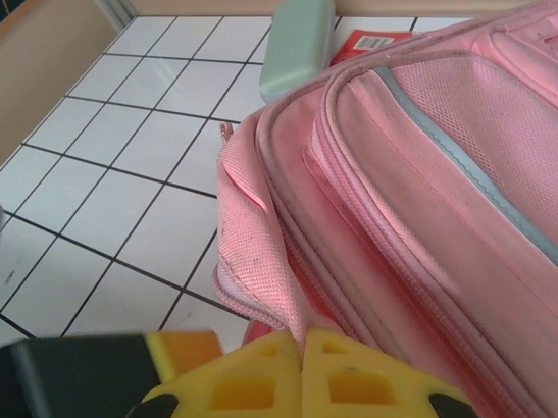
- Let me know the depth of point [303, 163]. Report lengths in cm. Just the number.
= 15.8
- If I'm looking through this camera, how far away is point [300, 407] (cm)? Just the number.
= 6.0
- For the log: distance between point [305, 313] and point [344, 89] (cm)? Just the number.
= 12.0
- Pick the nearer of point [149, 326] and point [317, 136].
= point [317, 136]
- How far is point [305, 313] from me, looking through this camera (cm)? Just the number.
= 9.1
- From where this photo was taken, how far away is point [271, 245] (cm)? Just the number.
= 10.7
